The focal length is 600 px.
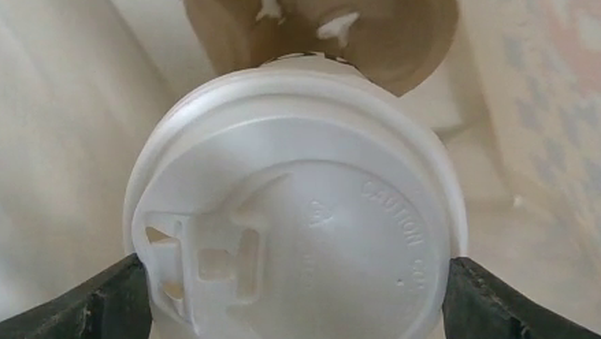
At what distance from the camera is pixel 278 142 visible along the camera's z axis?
13.0 cm

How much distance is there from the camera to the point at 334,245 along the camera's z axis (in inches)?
5.52

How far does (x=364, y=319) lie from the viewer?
147 millimetres

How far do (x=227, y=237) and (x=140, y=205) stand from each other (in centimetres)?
2.1

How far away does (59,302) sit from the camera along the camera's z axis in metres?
0.11

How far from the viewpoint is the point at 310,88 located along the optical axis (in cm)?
13.3

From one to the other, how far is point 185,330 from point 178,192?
0.124 feet

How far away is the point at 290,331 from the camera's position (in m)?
0.15

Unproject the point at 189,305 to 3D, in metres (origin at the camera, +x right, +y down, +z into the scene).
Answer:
(-0.027, 0.033, 0.144)

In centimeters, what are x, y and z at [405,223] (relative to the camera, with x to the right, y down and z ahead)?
(2.5, 1.3, 13.7)

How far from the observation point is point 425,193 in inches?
5.27

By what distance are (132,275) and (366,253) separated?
5.4 centimetres

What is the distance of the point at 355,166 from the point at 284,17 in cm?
9.7

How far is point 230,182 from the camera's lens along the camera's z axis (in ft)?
0.44

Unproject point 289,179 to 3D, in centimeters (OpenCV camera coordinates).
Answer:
(-0.2, 0.2, 13.4)

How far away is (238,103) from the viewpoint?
13.3 cm
